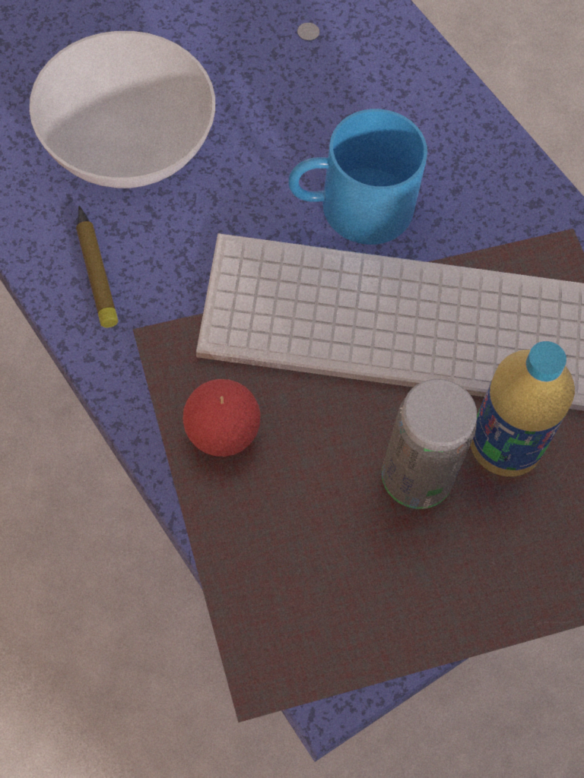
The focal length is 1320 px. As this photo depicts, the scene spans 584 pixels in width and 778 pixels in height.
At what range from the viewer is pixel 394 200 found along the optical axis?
1.226m

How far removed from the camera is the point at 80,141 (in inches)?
51.92

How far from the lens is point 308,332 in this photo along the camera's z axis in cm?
122.6

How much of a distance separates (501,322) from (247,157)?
1.009 ft

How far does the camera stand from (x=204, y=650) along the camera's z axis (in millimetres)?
1729

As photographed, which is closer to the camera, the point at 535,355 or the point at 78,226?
the point at 535,355

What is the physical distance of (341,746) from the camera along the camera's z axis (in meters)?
1.684

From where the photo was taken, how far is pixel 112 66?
1.329 metres

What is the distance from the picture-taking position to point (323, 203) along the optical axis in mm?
1299

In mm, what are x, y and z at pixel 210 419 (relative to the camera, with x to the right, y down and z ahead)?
(-70, 26, 1136)

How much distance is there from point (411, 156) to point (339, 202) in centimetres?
8.7

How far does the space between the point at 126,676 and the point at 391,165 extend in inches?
30.73

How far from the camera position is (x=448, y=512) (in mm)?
1173

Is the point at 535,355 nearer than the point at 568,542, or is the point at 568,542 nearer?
the point at 535,355

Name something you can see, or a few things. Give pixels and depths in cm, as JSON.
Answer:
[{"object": "jar", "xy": [429, 443], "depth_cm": 104.7}, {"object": "keyboard", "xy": [381, 315], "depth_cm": 123.7}]

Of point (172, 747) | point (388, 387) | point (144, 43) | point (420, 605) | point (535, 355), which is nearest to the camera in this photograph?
point (535, 355)

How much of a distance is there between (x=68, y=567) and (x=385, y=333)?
72.4cm

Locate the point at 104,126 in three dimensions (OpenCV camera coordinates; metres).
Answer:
(-0.188, -0.264, 1.331)
